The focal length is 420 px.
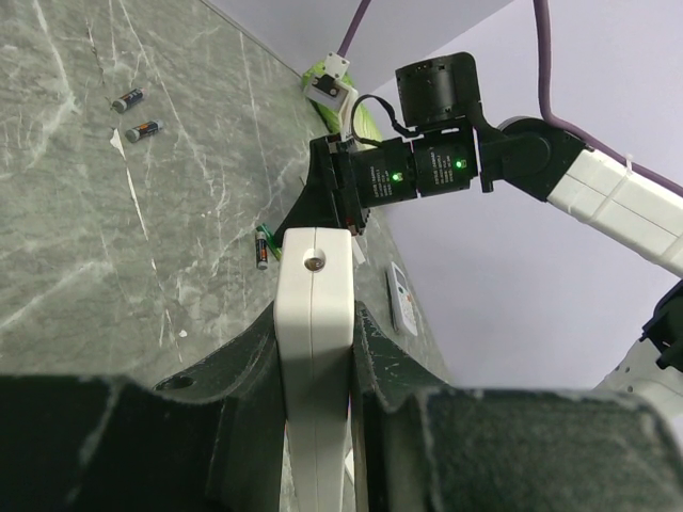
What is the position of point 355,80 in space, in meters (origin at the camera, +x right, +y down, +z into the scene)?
(0.034, -0.379, 0.885)

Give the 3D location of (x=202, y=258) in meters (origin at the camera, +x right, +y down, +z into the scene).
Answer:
(-0.118, 0.000, 0.357)

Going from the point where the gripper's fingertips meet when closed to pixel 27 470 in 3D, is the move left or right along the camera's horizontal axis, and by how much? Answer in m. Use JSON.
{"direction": "left", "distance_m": 0.017}

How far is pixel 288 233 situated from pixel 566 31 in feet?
2.88

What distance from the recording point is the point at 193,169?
398 mm

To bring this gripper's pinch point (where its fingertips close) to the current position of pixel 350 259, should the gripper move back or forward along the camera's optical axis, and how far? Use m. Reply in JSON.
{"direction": "back", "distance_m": 0.037}

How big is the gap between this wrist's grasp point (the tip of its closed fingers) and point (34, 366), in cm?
17.2

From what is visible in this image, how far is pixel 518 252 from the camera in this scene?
0.79 meters

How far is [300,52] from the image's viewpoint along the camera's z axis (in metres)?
0.76

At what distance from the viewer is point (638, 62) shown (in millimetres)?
715

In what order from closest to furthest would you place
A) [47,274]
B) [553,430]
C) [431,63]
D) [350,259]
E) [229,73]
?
[553,430] → [350,259] → [47,274] → [431,63] → [229,73]

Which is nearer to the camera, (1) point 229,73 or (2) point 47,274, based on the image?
(2) point 47,274

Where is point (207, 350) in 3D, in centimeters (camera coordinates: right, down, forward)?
(-10.2, 7.0, 31.9)

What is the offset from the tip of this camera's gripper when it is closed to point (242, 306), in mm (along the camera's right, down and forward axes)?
(-82, 25, 226)

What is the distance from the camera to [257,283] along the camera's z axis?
1.341 feet

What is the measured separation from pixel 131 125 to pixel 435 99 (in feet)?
0.85

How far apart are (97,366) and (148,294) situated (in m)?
0.06

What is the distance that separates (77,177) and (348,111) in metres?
0.23

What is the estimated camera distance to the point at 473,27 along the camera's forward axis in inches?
33.08

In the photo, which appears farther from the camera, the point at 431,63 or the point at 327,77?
the point at 327,77

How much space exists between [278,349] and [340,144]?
30.1 cm

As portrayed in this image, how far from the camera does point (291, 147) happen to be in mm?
616

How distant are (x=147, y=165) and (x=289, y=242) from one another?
284 millimetres

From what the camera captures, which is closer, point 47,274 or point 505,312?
point 47,274

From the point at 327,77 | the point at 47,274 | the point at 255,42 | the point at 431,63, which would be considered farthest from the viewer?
the point at 255,42

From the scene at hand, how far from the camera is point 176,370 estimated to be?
28.9cm

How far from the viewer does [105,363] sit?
0.25 metres
